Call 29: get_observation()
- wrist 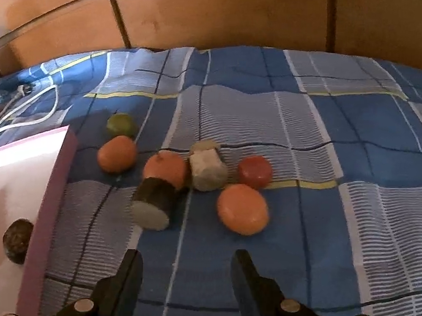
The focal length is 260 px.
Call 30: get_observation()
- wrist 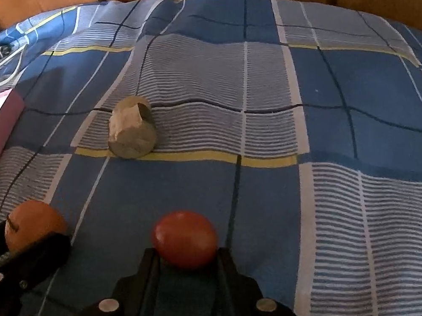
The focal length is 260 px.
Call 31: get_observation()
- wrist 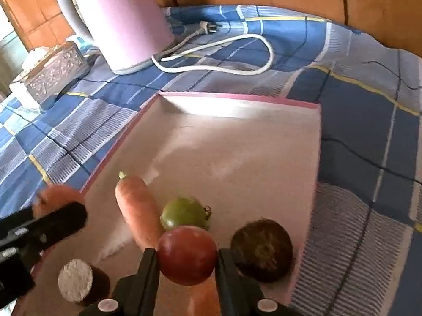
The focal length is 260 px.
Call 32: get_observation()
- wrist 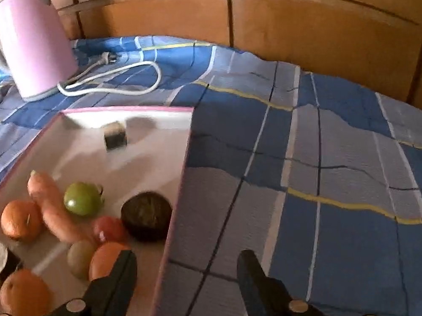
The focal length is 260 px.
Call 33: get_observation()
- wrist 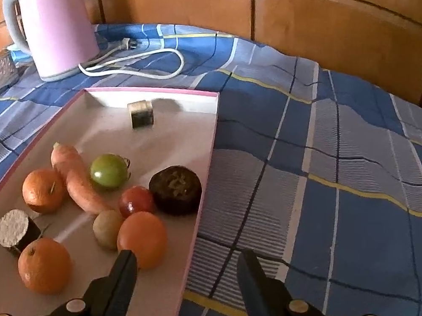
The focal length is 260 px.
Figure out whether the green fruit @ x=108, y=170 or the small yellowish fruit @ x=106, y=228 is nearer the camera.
the small yellowish fruit
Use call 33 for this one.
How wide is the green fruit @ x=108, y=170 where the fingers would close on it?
1.3 inches
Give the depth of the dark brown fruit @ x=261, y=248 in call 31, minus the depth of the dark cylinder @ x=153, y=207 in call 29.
-1.1 inches
